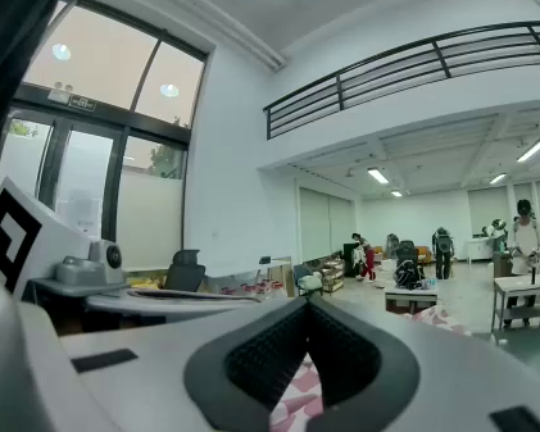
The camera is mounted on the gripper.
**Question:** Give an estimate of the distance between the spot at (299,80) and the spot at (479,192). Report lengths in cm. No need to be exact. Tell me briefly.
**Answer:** The distance separating the spot at (299,80) and the spot at (479,192) is roughly 650 cm.

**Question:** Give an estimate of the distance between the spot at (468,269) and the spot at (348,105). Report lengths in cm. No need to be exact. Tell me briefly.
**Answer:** The distance separating the spot at (468,269) and the spot at (348,105) is roughly 564 cm.

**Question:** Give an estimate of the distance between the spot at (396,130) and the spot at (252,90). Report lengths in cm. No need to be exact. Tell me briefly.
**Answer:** The distance separating the spot at (396,130) and the spot at (252,90) is roughly 288 cm.

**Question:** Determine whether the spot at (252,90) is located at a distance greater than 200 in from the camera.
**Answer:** No.

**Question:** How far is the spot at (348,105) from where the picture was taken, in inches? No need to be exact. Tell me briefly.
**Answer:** The estimated depth of the spot at (348,105) from the camera is 95 in.

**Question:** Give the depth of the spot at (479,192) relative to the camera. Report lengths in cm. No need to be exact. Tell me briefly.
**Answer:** The z-distance from the camera to the spot at (479,192) is 396 cm.

